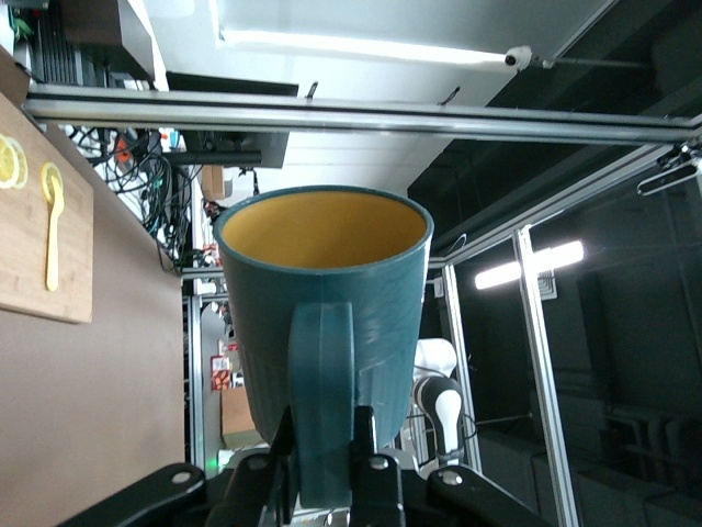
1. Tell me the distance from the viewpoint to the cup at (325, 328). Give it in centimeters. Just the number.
11.3
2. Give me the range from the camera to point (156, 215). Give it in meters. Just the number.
1.224
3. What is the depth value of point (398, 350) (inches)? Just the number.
5.5
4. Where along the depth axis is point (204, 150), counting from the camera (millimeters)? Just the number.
1285
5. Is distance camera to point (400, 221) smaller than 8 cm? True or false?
False.
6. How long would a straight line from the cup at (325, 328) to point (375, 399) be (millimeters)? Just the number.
45
